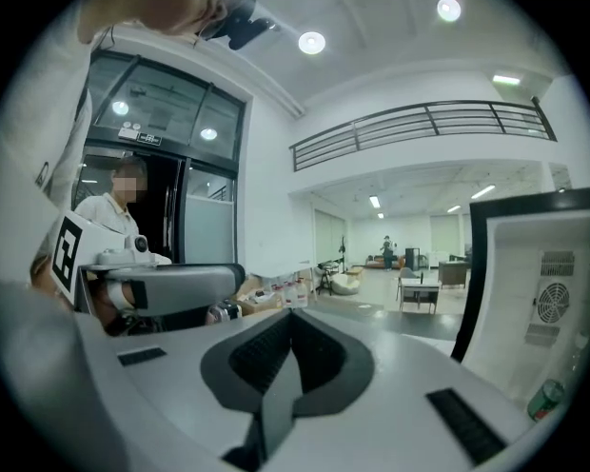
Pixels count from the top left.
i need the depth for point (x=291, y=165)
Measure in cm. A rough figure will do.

344 cm.

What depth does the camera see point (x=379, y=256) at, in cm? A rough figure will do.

633 cm.

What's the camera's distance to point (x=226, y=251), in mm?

2411 mm.

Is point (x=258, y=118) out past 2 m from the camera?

Yes.

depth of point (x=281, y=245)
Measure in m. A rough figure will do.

3.05 m.

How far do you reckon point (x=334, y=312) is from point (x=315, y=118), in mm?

4433 mm.

